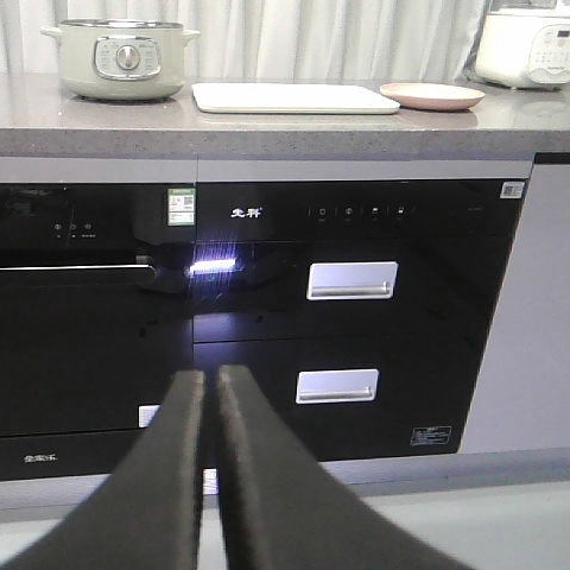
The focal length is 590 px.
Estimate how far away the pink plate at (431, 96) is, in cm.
110.1
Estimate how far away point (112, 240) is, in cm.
99.6
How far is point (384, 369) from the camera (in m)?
1.168
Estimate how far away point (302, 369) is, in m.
1.142
